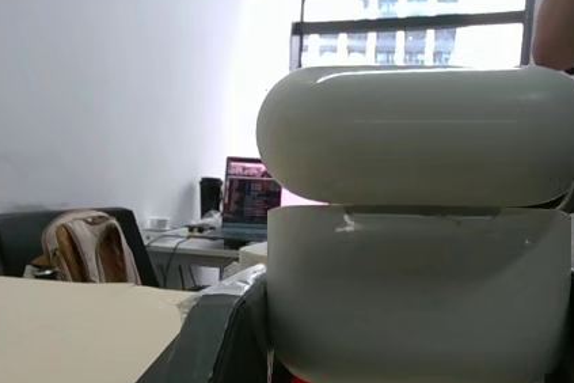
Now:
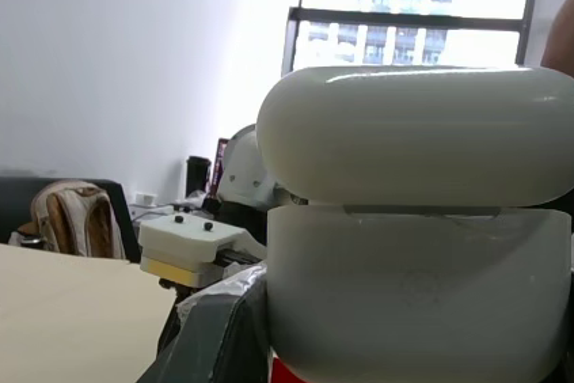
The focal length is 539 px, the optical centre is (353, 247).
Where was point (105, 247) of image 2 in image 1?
[119, 273]
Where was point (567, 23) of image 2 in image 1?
[551, 8]
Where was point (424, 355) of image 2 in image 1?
moved
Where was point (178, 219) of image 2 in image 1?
moved
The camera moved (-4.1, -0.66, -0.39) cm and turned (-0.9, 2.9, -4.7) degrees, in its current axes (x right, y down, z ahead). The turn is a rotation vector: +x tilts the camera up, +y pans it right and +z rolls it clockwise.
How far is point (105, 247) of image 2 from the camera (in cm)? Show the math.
Same point in image 1: (119, 273)
Lens distortion: small
Corrected for the turn = (119, 273) rotated by (0.9, -2.9, 4.7) degrees = (85, 244)
Shift in x = 85 - 105 = -20 px
Pixels from centre = 85 - 353 = -268 px
Depth = (focal length * move right - pixels from centre * move ahead) / shift = (539 * (-4.1) - (-268) * (-0.39)) / (-20) = (-2209.9 - 104.52) / (-20) = -2314.42 / (-20) = 115.7 cm
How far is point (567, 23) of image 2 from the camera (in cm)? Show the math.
Same point in image 1: (551, 8)
Lens distortion: small
Corrected for the turn = (551, 8) rotated by (0.9, -2.9, 4.7) degrees = (541, 18)
Shift in x = 541 - 567 = -26 px
Pixels from centre = 541 - 353 = 188 px
Depth = (focal length * move right - pixels from centre * move ahead) / shift = (539 * (-4.1) - 188 * (-0.39)) / (-26) = (-2209.9 - (-73.32)) / (-26) = -2136.58 / (-26) = 82.2 cm
